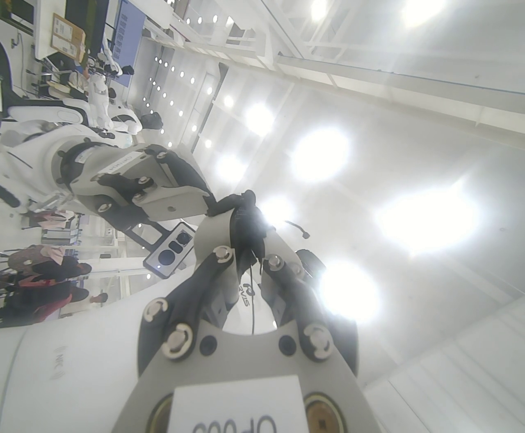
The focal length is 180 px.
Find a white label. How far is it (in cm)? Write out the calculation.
Location: (270, 405)
Edge pixels: (172, 404), (303, 404)
Span in the image = 303 − 172 = 131 px
True span ≈ 3.5 cm
Depth = focal length × true span / span in the image = 180 × 3.5 / 131 = 4.8 cm
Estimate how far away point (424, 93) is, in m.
2.573
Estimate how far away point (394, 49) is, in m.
2.904
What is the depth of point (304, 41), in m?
4.060
